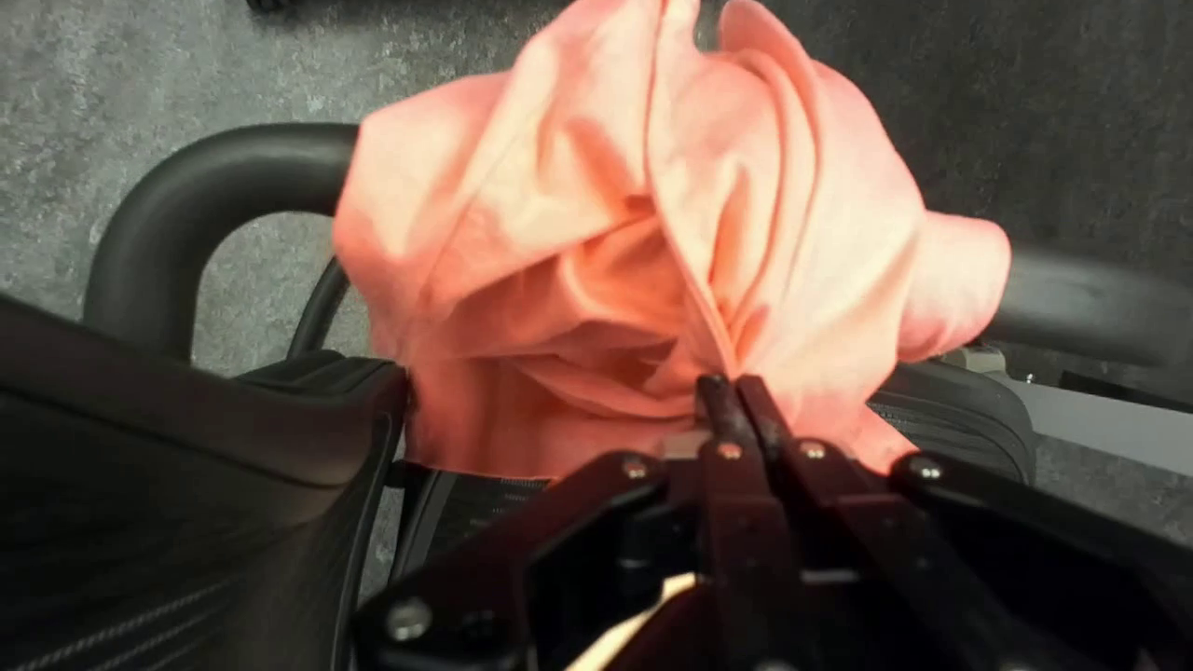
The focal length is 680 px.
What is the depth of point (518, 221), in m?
0.164
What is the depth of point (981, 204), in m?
0.907
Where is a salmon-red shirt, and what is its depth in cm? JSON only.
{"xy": [559, 233], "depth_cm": 16.4}
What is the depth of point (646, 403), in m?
0.189
